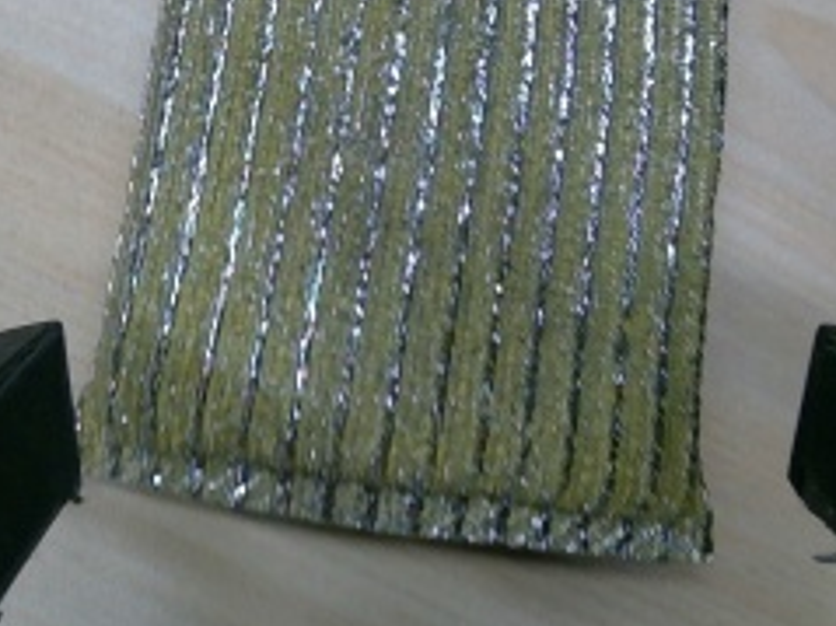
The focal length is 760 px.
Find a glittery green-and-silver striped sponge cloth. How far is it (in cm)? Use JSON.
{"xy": [400, 358], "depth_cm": 11.9}
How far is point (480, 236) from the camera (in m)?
0.123
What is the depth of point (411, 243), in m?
0.122
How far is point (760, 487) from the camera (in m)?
0.123
